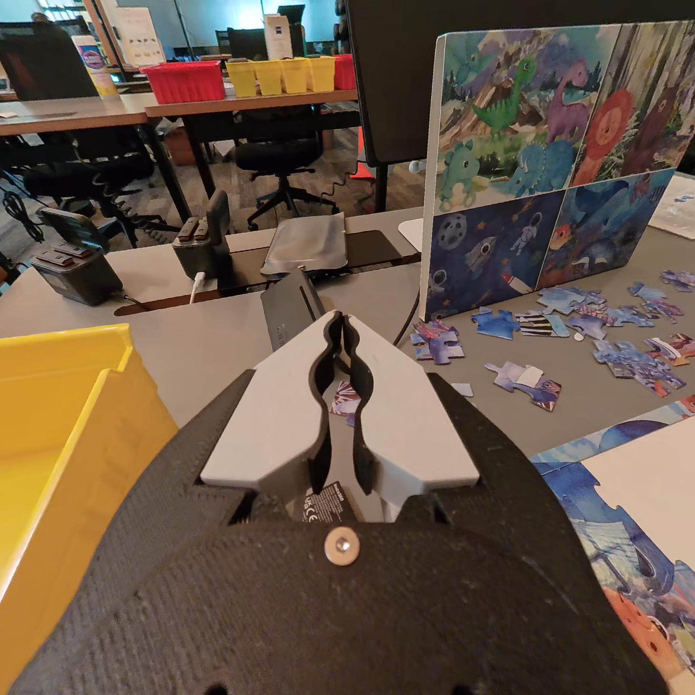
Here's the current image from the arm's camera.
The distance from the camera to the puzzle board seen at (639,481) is 20 cm.
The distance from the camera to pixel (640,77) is 25 cm.
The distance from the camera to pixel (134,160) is 158 cm.
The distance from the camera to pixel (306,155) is 185 cm.
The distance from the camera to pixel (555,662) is 4 cm.
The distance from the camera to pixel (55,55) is 148 cm.
